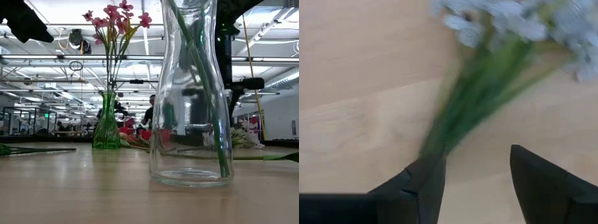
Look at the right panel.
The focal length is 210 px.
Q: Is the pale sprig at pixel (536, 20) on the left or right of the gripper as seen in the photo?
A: right
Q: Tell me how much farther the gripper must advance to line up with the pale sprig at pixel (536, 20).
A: 0.083 meters
